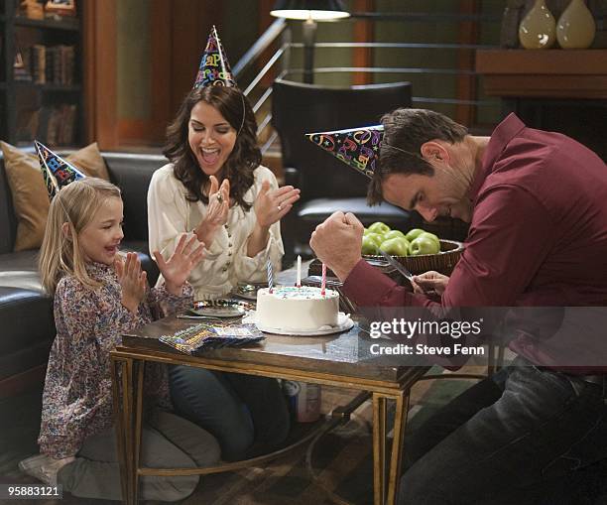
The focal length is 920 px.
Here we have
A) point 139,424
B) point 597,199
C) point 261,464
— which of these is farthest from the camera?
point 261,464

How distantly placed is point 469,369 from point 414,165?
5.62 feet

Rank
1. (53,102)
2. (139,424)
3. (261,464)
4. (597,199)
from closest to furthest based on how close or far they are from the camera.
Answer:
(597,199) → (139,424) → (261,464) → (53,102)

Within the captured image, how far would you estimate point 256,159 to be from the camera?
266 centimetres

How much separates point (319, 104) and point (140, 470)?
9.63ft

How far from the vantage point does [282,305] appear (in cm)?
184

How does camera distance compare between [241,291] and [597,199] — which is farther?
[241,291]

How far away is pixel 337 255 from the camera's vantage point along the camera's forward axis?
1765mm

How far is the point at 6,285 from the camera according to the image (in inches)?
105

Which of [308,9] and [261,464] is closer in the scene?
[261,464]

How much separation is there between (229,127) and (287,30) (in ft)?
11.2

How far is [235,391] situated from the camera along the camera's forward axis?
8.01 feet

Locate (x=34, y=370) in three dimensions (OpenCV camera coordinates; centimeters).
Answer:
(-76, 33, 260)

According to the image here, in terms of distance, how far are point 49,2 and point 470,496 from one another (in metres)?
4.30

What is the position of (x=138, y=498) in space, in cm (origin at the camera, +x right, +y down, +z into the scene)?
(-37, 55, 203)

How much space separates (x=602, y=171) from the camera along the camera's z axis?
1668 mm

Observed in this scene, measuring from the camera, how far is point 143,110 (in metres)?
6.60

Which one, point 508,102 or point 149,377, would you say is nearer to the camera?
point 149,377

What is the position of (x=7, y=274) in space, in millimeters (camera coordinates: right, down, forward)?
(-913, 67, 2826)

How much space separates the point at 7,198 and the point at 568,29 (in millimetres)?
2517

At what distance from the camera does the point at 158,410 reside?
2256 millimetres

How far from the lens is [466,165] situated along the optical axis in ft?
5.71

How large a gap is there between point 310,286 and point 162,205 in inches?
20.7
